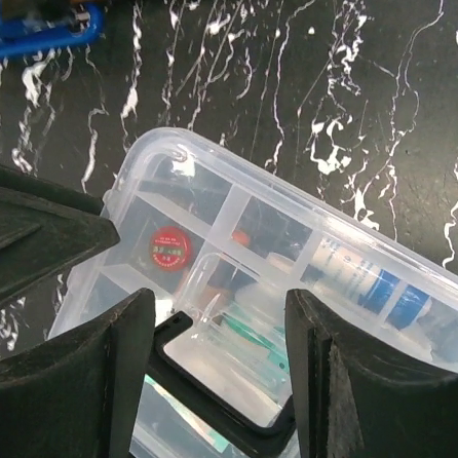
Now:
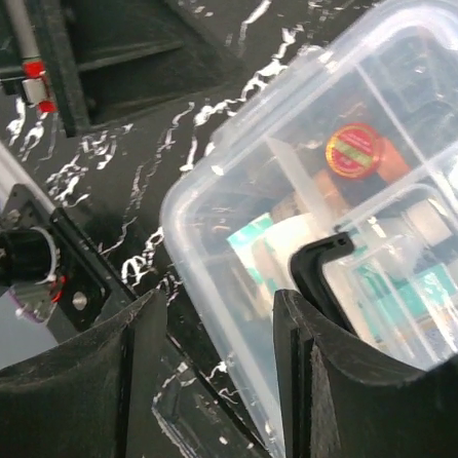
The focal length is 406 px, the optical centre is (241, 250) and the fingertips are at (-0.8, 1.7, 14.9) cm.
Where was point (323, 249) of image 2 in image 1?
[161, 332]
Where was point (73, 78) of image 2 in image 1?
out of view
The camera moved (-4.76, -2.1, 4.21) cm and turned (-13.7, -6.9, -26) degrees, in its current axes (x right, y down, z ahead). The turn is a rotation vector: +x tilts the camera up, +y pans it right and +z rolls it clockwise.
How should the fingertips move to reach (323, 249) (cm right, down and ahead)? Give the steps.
Match in image 1: (161, 332)
Lens distortion: small
With the camera's turn undone = (161, 332) rotated by (13.7, 6.9, 26) degrees = (204, 205)
Shift in x = 204 - 323 = -119 px
Pixels from centre = 204 - 241 = -37 px
Depth = (focal length × move right - pixels from centre × move ahead) / shift = (406 × (-4.76) - (-37) × 4.21) / (-119) = (-1932.56 - (-155.77)) / (-119) = -1776.79 / (-119) = 14.9 cm
Right of the camera = (x - centre x) × depth / focal length = (323 - 241) × 14.9 / 406 = 3.0 cm
Down from the camera = (y - centre y) × depth / focal length = (249 - 250) × 14.9 / 406 = 0.0 cm
Offset = (right, down, depth) - fingertips = (3.0, 0.0, 14.9) - (-0.8, 1.7, 14.9) = (3.8, -1.7, 0.0) cm
Between the fingers? maybe
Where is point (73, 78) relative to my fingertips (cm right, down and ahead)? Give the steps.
Match in image 1: out of view, so can't triangulate
Estimated depth ≈ 13.7 cm
Right of the camera = (x - centre x) × depth / focal length = (73 - 241) × 13.7 / 406 = -5.7 cm
Down from the camera = (y - centre y) × depth / focal length = (78 - 250) × 13.7 / 406 = -5.8 cm
Offset = (right, down, depth) - fingertips = (-5.7, -5.8, 13.7) - (-0.8, 1.7, 14.9) = (-4.9, -7.5, -1.2) cm
Between the fingers? no
